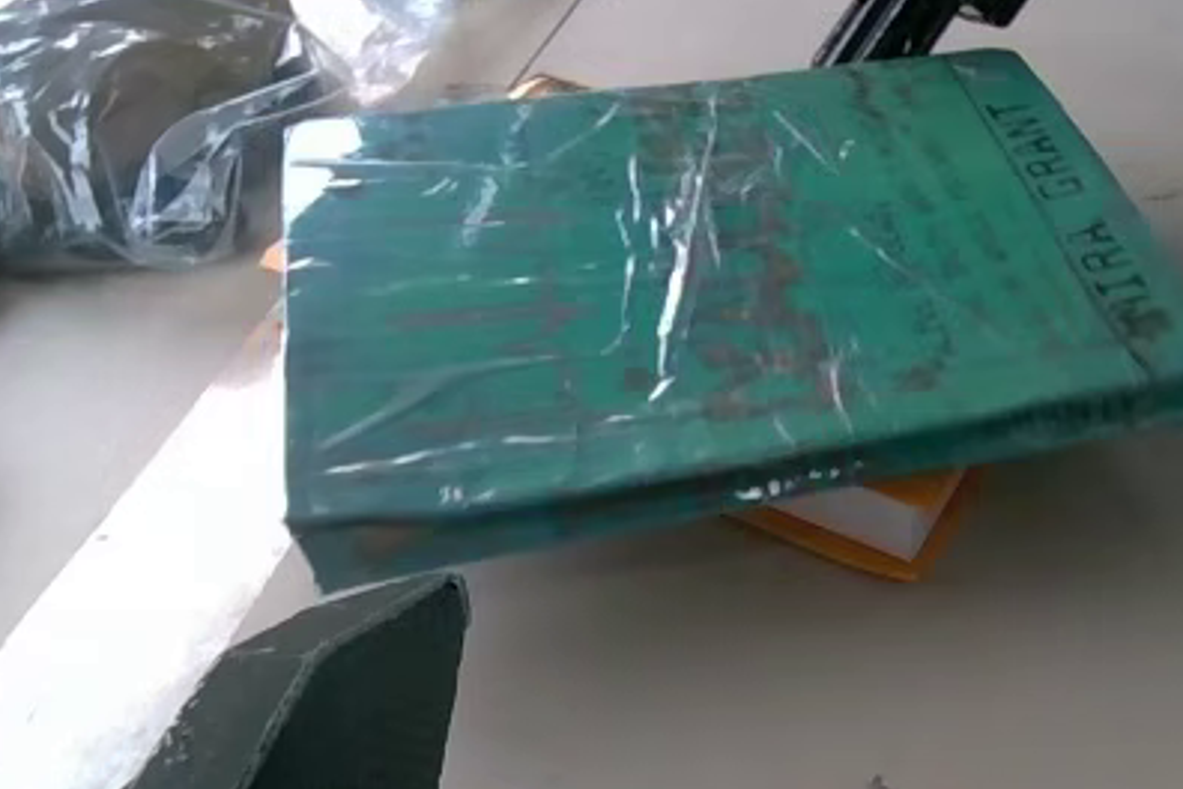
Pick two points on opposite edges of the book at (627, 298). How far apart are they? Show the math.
Real size ~ 22.3 cm
Opposite edges: (284, 365), (1129, 201)
Apparent size = sqrt((1129 - 284)**2 + (365 - 201)**2) = 861 px
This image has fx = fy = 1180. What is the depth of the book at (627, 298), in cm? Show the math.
Depth = focal length * real size / apparent size = 1180 * 22.3 / 861 = 30.6 cm
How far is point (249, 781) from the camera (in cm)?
6.4
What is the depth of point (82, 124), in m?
0.411
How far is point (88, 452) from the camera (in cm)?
35.7
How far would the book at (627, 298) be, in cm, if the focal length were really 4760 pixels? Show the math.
Depth = focal length * real size / apparent size = 4760 * 22.3 / 861 = 123.3 cm
